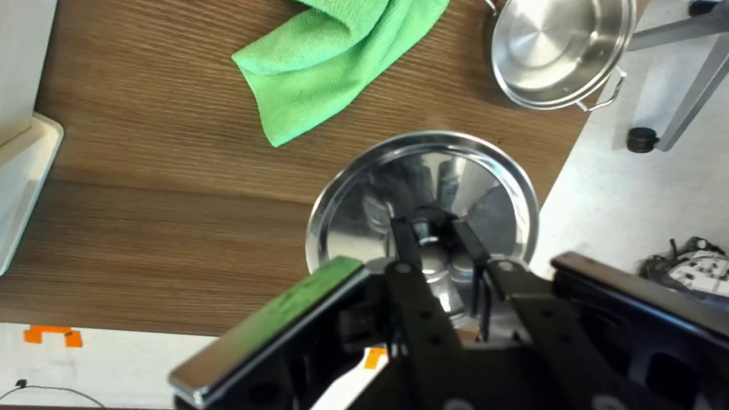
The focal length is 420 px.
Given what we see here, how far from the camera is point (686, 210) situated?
53.06 inches

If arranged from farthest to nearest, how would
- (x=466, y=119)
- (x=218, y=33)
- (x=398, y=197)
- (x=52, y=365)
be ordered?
(x=52, y=365)
(x=466, y=119)
(x=218, y=33)
(x=398, y=197)

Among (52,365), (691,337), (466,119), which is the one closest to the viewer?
(691,337)

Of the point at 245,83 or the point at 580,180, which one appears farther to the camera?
the point at 580,180

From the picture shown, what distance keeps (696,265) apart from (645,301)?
5.566 ft

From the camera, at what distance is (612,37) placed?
308 mm

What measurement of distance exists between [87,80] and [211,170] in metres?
0.098

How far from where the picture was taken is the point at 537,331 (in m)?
0.094

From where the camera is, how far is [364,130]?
32.6cm

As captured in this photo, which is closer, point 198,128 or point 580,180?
point 198,128

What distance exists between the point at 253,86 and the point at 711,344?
0.914 ft

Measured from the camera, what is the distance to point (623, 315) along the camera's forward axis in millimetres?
113

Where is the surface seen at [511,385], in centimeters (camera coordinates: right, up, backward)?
(3.0, -3.7, -8.6)

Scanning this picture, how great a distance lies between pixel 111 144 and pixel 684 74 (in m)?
1.337

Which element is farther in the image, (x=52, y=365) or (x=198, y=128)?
(x=52, y=365)

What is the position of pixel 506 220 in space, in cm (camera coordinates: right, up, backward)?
(6.7, -0.6, -19.8)

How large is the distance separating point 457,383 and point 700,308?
74mm

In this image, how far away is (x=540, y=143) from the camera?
1.171 ft

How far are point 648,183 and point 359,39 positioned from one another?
4.320 ft

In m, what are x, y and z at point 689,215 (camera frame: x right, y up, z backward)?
(1.051, -0.028, -1.359)

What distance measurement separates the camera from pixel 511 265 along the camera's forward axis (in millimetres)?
131

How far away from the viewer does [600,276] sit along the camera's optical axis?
0.122 metres

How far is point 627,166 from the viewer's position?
48.20 inches
